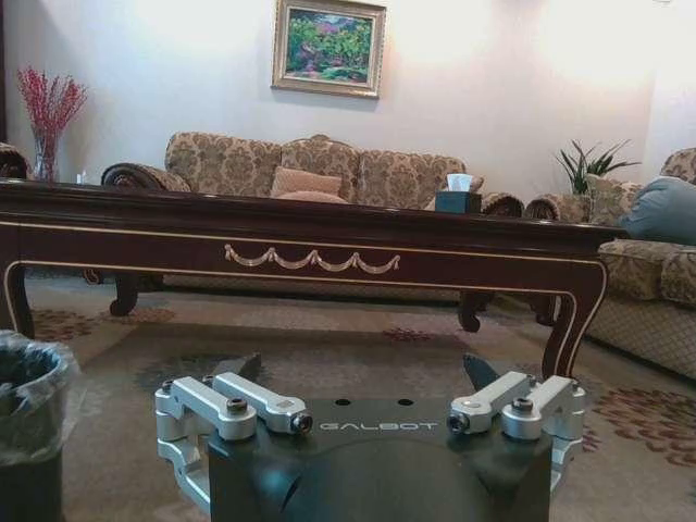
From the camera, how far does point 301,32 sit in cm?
305.5

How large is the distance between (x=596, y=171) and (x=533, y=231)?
2353 mm

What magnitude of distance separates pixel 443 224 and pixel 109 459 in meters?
0.91

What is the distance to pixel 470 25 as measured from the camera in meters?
3.17

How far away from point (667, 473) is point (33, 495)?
3.714 ft

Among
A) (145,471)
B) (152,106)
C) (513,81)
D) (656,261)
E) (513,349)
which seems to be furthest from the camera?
(513,81)

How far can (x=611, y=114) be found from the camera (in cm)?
335.1

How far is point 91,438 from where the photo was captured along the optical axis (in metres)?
0.86

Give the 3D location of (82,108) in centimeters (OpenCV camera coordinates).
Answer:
(-183.5, -110.1, 297.5)

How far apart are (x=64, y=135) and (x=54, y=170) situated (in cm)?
26.6

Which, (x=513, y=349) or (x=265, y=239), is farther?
(x=513, y=349)

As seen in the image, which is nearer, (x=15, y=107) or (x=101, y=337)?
(x=101, y=337)

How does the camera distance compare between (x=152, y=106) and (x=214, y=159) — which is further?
(x=152, y=106)

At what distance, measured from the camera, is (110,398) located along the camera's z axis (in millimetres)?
1038

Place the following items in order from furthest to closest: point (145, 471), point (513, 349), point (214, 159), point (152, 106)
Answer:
point (152, 106) > point (214, 159) > point (513, 349) > point (145, 471)

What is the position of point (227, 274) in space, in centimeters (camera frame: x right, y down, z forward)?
(-29.7, 2.7, 110.4)

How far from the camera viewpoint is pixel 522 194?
333.9 cm

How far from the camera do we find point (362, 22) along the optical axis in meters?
3.08

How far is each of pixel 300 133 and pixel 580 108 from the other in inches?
86.81

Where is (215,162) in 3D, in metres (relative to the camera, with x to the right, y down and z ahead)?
(-0.837, -0.673, 2.813)

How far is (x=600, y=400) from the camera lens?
4.077ft

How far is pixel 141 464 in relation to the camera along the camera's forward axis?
0.79 m

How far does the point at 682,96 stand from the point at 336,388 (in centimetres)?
355.1
